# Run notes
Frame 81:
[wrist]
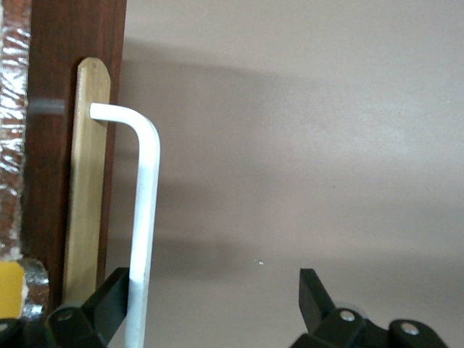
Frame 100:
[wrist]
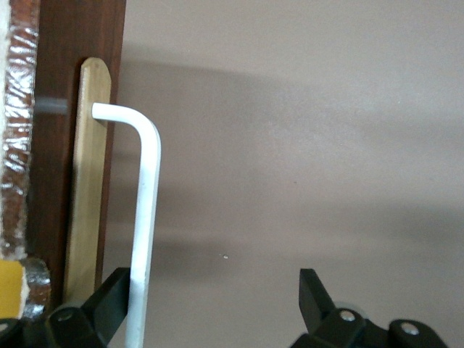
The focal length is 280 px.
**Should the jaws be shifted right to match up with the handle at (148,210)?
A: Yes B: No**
B: No

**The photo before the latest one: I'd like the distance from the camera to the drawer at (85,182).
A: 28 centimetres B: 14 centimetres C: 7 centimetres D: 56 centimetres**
B: 14 centimetres

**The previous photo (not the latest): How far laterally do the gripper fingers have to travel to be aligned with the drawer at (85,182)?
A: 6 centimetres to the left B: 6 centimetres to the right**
A: 6 centimetres to the left

